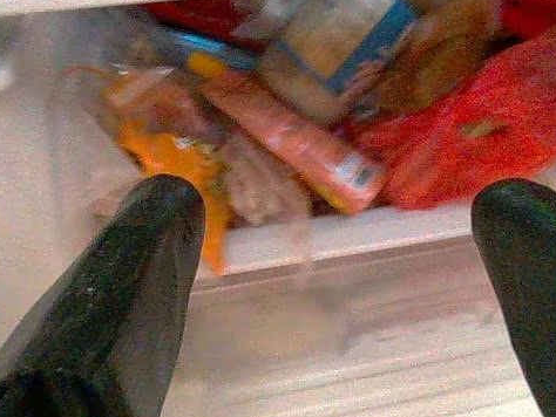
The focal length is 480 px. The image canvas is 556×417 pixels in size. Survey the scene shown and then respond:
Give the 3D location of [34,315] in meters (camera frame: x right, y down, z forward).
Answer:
(-0.031, 0.014, 0.064)

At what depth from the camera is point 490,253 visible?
0.321 ft

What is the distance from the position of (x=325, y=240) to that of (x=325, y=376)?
0.32 m

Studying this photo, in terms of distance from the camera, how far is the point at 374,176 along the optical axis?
342 millimetres

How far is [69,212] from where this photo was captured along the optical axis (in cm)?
30.5

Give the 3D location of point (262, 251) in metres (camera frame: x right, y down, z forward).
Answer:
(-0.012, 0.033, 0.384)

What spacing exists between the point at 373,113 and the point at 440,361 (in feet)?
1.32

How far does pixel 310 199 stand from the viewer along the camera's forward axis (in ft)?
1.23

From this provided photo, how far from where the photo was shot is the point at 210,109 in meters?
0.36

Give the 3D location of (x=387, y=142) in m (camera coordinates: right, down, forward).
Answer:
(0.084, -0.050, 0.358)

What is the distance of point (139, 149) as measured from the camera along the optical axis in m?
0.30

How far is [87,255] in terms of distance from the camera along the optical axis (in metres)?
0.07

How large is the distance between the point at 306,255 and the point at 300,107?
0.12m

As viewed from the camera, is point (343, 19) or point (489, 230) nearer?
point (489, 230)

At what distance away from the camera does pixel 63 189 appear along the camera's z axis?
296 millimetres

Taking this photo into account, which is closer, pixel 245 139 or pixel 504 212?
pixel 504 212

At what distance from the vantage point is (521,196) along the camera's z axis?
0.09 meters

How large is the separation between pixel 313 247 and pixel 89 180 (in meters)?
0.17

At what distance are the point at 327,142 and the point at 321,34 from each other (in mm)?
79

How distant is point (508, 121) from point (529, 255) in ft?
0.84

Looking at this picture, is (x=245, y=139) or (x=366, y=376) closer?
(x=245, y=139)

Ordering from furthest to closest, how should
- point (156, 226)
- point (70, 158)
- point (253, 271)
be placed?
point (253, 271) > point (70, 158) > point (156, 226)

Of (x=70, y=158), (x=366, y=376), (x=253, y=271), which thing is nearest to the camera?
(x=70, y=158)
